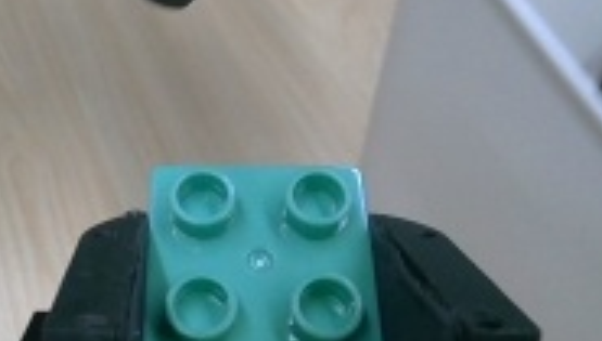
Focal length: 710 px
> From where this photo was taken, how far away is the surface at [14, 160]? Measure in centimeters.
Approximately 29.5 cm
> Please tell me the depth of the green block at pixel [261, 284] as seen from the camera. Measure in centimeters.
Approximately 9.5 cm
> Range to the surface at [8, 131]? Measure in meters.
Approximately 0.303 m
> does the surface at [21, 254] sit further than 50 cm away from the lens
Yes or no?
No
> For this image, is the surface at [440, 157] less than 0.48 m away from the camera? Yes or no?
Yes
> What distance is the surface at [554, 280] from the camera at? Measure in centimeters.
Approximately 16.9 cm
